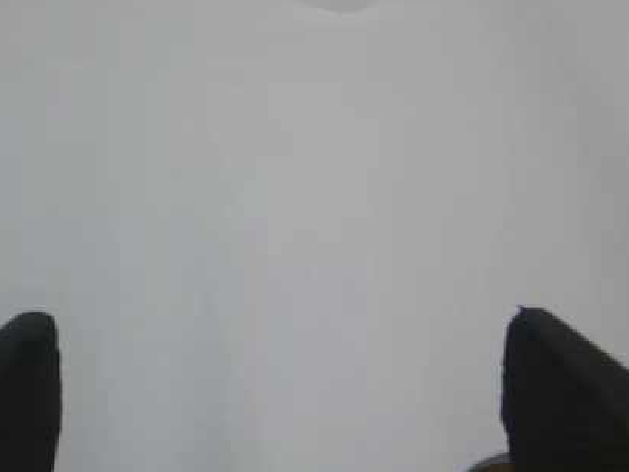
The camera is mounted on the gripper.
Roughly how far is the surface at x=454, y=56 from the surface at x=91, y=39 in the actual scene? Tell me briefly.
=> The distance is about 0.244 m.
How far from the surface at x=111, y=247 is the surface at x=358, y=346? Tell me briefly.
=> Straight line: 0.140 m.
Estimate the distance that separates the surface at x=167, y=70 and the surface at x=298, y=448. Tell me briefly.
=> About 0.254 m, straight-line.
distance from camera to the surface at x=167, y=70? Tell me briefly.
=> The depth is 0.481 m.
